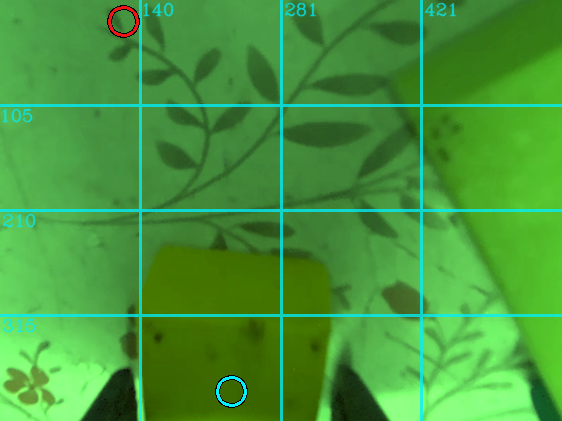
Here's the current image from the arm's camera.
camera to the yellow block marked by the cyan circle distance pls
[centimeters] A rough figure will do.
8 cm
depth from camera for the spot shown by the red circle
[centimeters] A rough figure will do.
6 cm
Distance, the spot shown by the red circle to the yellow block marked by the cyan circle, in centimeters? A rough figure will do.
6 cm
